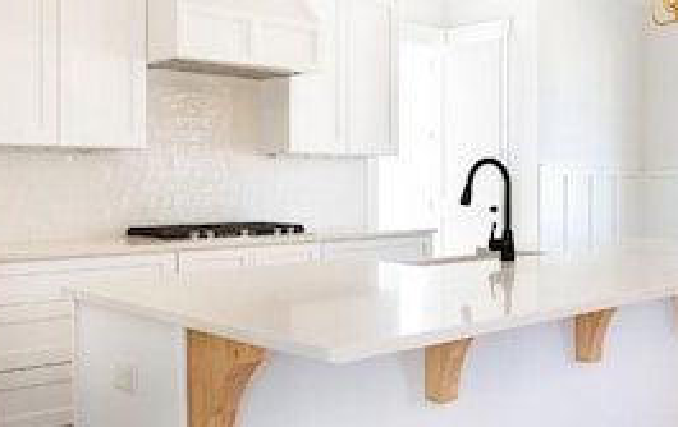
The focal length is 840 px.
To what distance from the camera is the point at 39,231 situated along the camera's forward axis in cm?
412

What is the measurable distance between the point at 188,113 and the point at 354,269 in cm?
242

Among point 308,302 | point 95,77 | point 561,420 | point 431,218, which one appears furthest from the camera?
point 431,218

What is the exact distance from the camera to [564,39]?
673 centimetres

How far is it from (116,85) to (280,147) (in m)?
1.08

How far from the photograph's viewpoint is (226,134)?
4816 millimetres

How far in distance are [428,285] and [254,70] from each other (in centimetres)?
260

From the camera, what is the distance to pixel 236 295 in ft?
6.63

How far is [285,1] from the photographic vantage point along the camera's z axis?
14.8 feet

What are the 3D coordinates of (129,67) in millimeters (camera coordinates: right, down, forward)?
(-1014, -709, 4132)

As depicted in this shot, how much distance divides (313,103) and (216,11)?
907 millimetres

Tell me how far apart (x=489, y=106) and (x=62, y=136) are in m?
3.85

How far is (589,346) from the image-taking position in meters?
2.97

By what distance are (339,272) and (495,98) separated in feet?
15.1

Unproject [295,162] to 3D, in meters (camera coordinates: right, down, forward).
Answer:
(-0.26, -0.31, 5.11)

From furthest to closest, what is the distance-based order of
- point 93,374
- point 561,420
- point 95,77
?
point 95,77 > point 561,420 > point 93,374

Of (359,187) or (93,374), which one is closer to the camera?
(93,374)

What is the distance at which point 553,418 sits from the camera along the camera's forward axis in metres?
2.92

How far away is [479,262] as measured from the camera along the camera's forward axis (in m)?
2.87

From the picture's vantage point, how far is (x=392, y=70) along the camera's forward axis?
525cm

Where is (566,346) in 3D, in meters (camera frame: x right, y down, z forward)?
(0.82, 0.48, 2.97)

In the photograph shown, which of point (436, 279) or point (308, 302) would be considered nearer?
point (308, 302)
